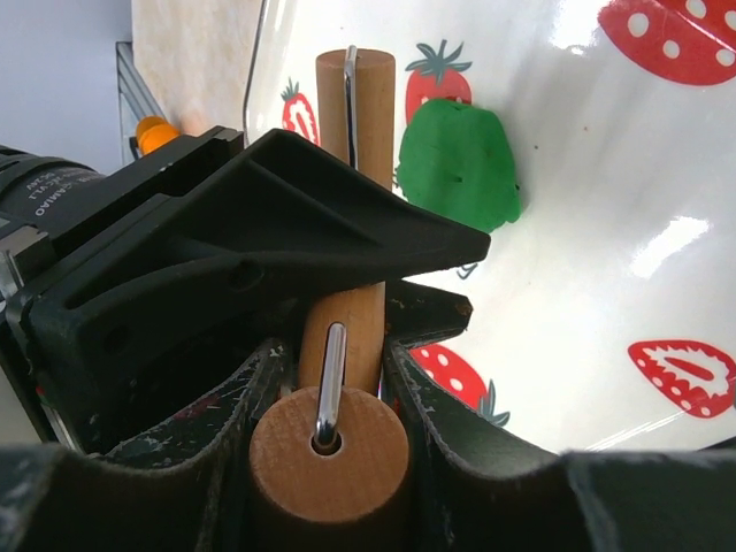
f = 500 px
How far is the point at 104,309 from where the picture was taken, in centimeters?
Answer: 9.7 cm
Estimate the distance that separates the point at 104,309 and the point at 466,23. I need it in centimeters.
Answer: 20.5 cm
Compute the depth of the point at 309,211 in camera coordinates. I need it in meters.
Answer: 0.149 m
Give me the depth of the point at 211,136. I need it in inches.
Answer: 6.2 in
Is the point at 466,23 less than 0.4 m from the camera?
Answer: yes
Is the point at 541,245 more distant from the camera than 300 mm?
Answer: no
